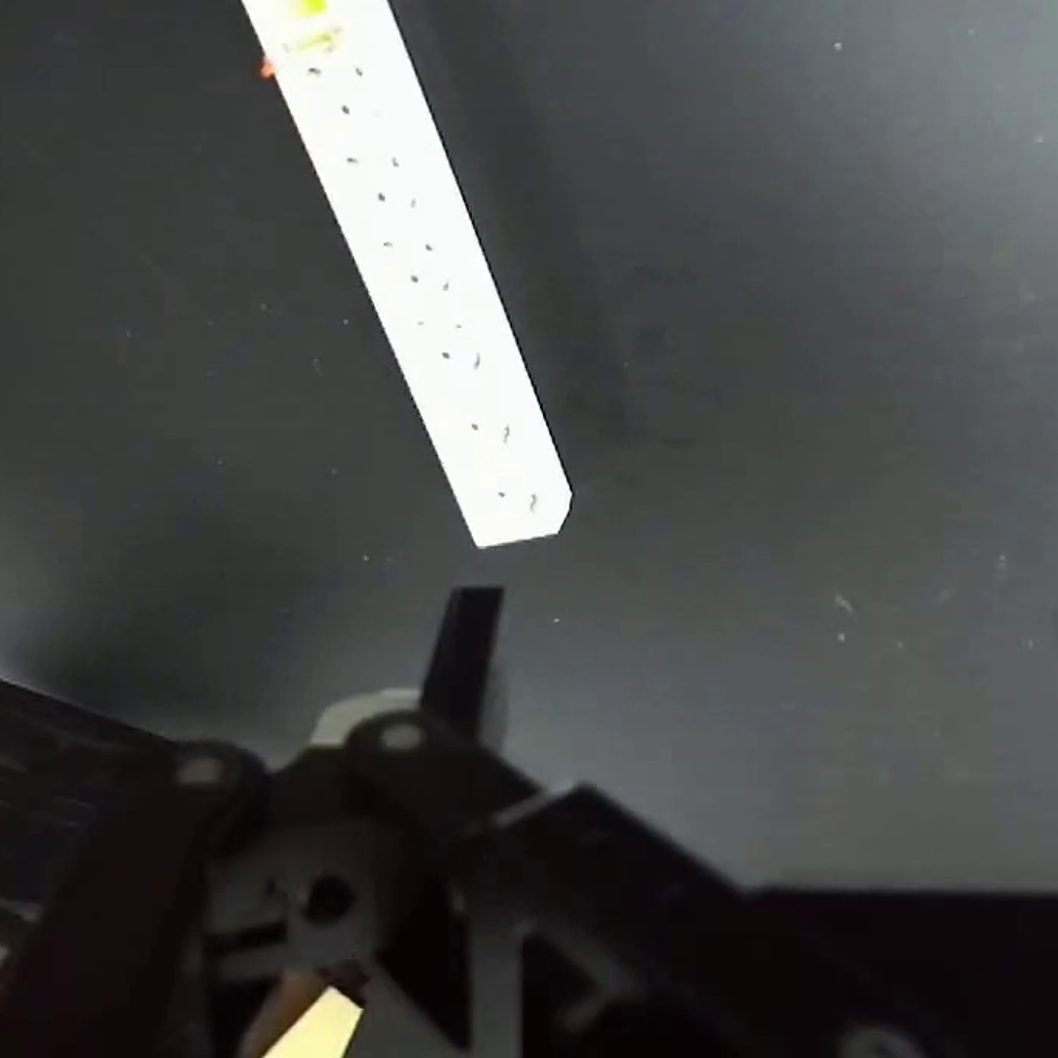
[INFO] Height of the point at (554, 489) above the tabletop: 2 centimeters.
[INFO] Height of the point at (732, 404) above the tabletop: 0 centimeters.
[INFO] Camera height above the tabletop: 54 centimeters.
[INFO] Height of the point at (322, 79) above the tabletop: 3 centimeters.
